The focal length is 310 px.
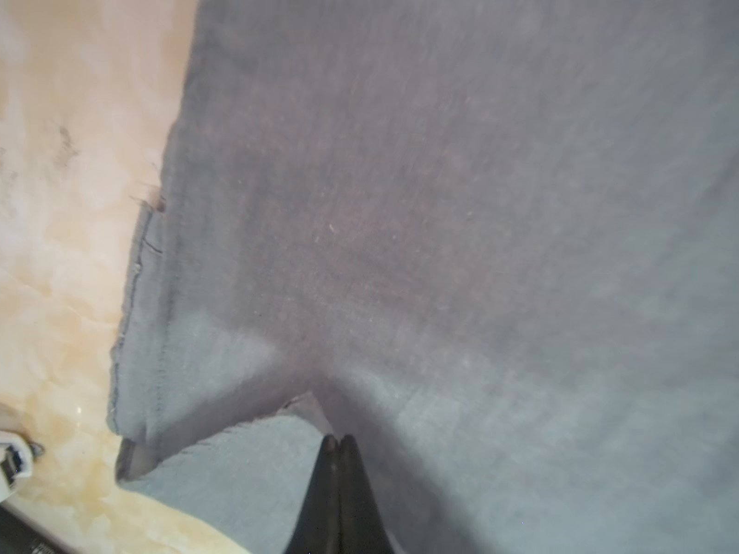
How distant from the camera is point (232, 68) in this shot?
0.091 meters

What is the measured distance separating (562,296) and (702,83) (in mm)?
58

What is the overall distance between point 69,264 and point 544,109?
180 millimetres

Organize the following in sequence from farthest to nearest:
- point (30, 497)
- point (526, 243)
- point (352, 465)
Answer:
point (30, 497), point (526, 243), point (352, 465)

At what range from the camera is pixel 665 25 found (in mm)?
85

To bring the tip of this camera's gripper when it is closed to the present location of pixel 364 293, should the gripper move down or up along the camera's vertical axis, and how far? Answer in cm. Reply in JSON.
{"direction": "up", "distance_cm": 4.6}

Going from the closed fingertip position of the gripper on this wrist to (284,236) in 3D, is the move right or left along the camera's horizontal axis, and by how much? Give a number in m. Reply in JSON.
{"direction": "left", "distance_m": 0.018}

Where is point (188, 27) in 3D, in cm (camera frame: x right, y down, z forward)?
(-5.8, -7.4, 9.3)

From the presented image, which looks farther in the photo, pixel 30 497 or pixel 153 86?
pixel 30 497

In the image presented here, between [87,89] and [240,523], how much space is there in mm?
175

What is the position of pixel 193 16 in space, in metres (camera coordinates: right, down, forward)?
(-0.056, -0.077, 0.092)

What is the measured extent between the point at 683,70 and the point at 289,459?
164 mm

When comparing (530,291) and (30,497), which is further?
(30,497)

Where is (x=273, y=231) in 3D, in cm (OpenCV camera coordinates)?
(-3.3, -1.4, 10.1)

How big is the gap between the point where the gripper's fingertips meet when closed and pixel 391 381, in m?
0.031

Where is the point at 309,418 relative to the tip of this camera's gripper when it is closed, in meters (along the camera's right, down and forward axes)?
(-0.012, -0.001, 0.022)

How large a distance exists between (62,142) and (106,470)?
150 mm

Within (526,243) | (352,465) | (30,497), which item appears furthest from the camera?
(30,497)

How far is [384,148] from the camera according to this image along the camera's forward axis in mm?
93

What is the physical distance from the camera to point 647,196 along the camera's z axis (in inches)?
3.70

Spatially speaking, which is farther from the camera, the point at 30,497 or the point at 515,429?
the point at 30,497

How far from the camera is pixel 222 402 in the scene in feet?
0.395

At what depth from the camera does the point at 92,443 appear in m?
0.143

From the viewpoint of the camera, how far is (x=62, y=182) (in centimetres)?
10.9

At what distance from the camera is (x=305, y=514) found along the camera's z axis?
63 mm

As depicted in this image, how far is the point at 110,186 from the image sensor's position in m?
0.108

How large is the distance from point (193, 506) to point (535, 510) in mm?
139
